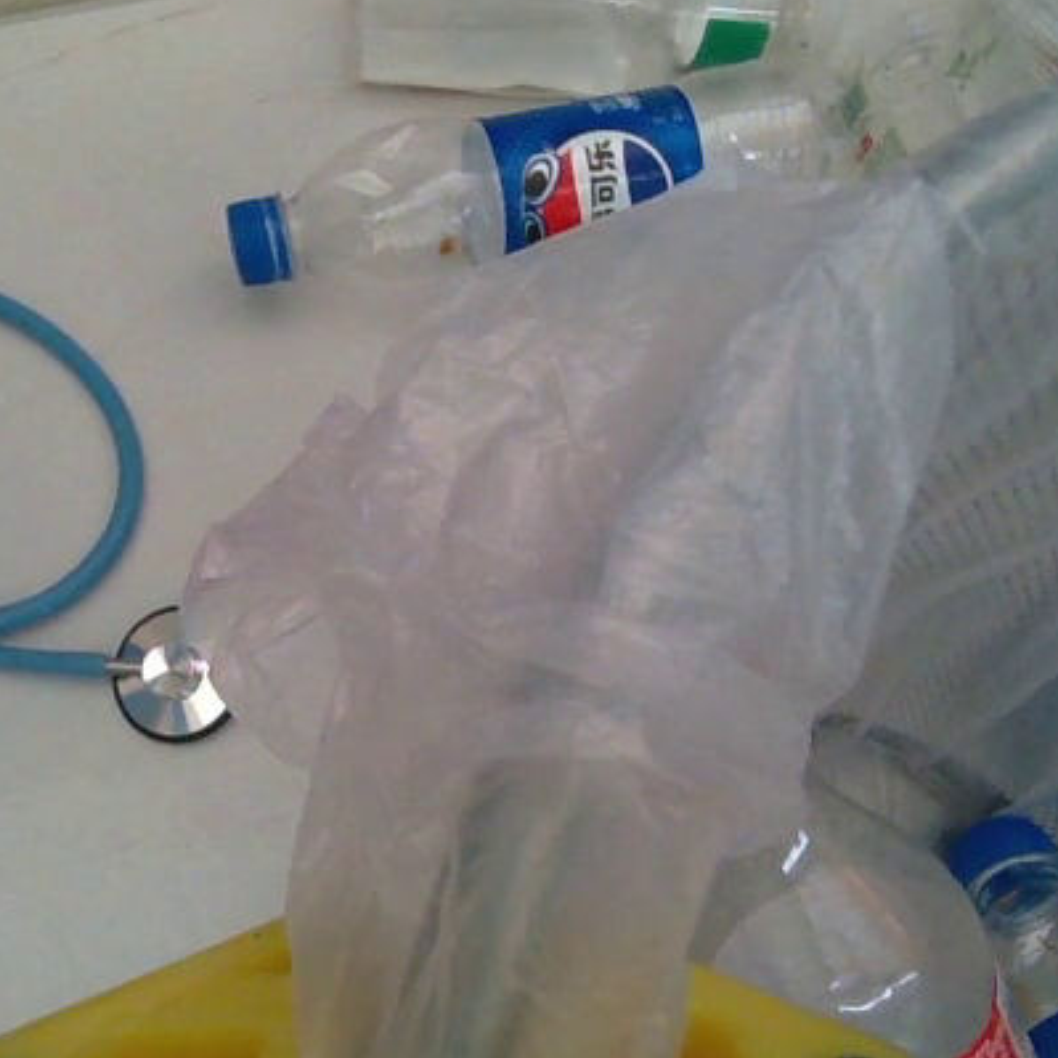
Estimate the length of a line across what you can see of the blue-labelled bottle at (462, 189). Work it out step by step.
True size ≈ 23.7 cm
Edge pixels: (229, 230), (835, 124)
Size in the image = √((835 - 229)² + (230 - 124)²) = 615 px
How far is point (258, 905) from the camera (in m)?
0.328
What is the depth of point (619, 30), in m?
0.421
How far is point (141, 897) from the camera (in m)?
0.327
